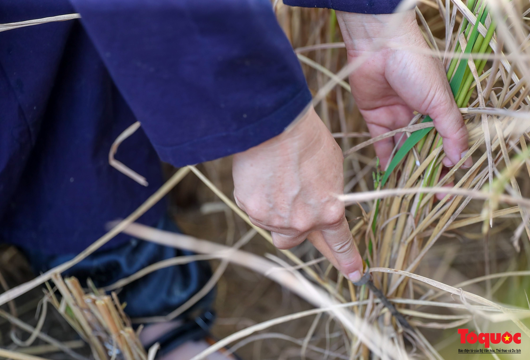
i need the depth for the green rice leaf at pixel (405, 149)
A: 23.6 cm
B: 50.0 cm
B
